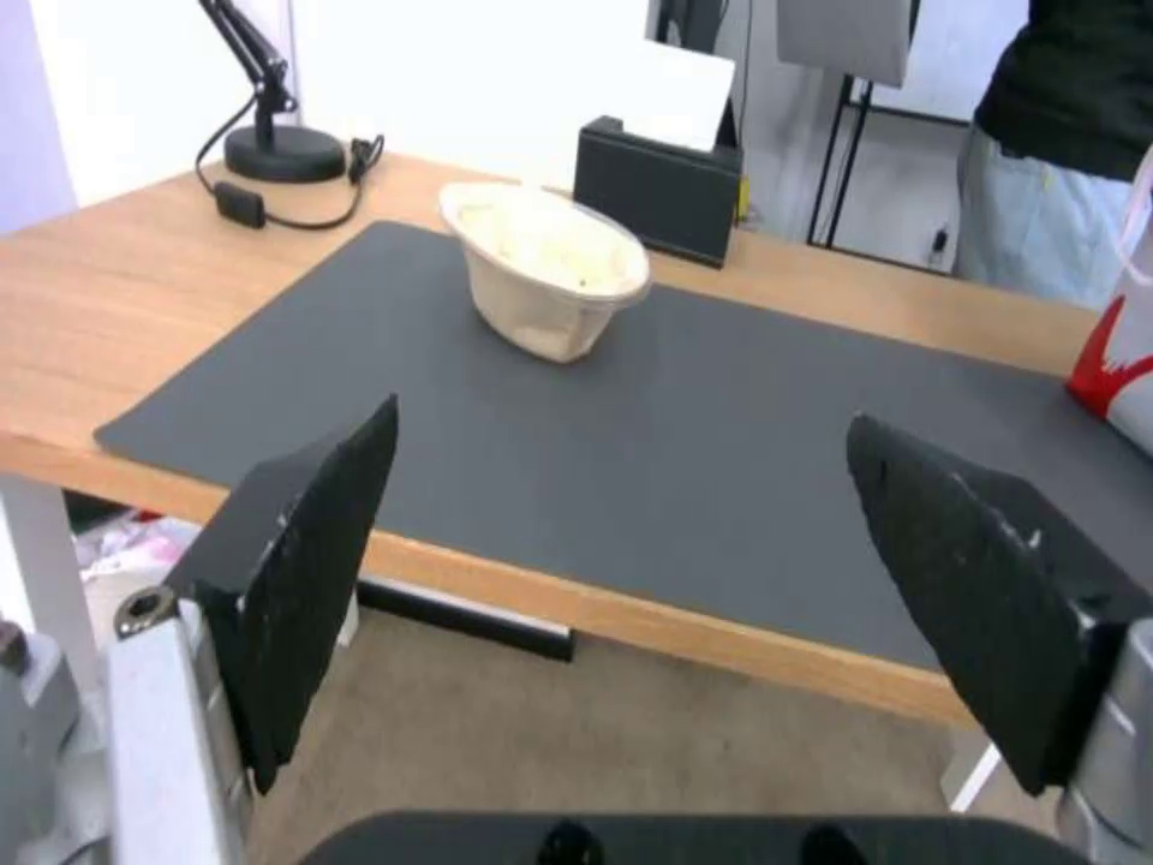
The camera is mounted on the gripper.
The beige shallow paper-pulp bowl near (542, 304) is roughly one hundred forty-five millimetres across.
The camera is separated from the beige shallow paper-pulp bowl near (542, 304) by four hundred forty millimetres.
